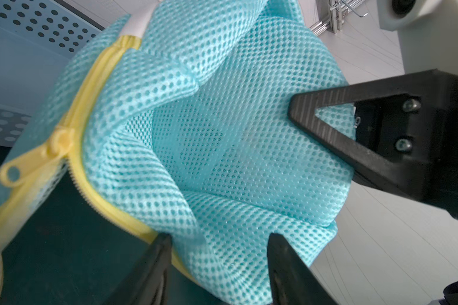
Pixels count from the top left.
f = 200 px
Input: Move the jaws to point at the yellow zipper at pixel [62, 142]: how far each way (centimetres)?
Output: Left: 5.9 cm, up: 5.2 cm.
